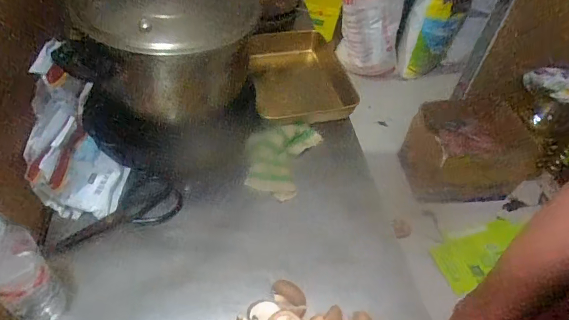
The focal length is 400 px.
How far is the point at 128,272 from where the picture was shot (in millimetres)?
659

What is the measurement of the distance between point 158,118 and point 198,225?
210 millimetres

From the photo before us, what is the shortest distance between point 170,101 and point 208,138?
0.113m

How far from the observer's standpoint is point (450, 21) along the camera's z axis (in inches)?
90.24

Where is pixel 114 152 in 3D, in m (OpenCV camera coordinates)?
(-0.323, -0.014, 0.750)

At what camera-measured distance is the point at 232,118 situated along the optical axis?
2.557 ft

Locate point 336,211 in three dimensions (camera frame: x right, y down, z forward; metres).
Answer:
(0.103, 0.102, 0.789)

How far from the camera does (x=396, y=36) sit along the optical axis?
234.8 cm

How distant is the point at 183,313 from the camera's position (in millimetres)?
613

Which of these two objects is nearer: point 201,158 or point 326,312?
point 326,312

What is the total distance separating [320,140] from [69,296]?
1.849 feet

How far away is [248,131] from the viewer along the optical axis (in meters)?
0.832

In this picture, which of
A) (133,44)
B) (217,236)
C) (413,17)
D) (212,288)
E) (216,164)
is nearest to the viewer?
(133,44)

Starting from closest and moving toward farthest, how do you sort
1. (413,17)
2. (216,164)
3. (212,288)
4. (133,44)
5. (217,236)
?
(133,44), (212,288), (217,236), (216,164), (413,17)

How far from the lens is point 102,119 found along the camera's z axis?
70.4 cm

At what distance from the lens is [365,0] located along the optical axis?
6.871ft

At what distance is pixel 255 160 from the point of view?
832mm

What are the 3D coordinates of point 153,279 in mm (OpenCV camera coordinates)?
(-217, 199, 658)

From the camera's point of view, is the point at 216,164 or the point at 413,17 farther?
the point at 413,17

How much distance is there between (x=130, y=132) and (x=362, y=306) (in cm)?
51.3

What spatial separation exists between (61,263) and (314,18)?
206.0 cm

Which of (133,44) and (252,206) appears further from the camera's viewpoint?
(252,206)

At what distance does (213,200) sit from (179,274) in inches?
6.05
